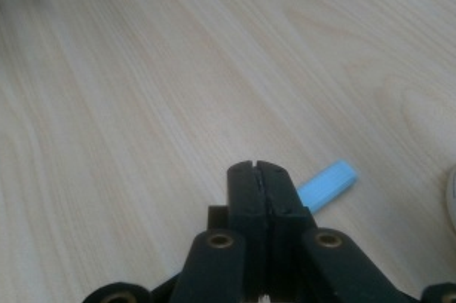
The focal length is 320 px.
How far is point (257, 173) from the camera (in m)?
0.097
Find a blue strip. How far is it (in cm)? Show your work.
Location: (330, 183)
Opposite edges: (319, 173), (335, 196)
Span in pixels = sqrt((335 - 319)^2 + (196 - 173)^2) = 28 px
Real span ≈ 1.2 cm
Depth = focal length * real span / span in pixels = 320 * 1.2 / 28 = 13.7 cm
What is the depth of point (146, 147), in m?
0.155
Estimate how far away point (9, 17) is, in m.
0.204
